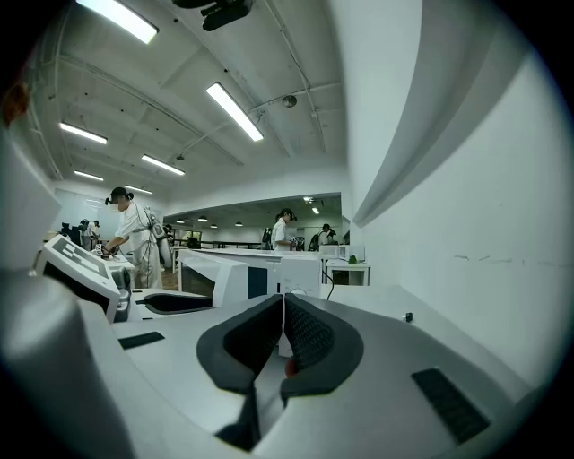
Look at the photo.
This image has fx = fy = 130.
Query: How much distance separates the camera from the spot at pixel (364,231)? (in metres)
Result: Somewhere near 2.03 meters.
Query: Depth-wise, how much farther is the spot at pixel (290,163) than the spot at pixel (398,245)? (in metres)
Result: That's about 2.38 meters.
Query: Is the spot at pixel (377,177) further away from the camera than the spot at pixel (286,102)?
Result: No.
Query: Estimate the real-world distance between the spot at pixel (311,165) and the spot at pixel (237,210). (in metres)
Result: That's roughly 3.44 meters.
Query: Relative to the camera, is the spot at pixel (237,210) farther off than the spot at pixel (311,165)?
Result: Yes.
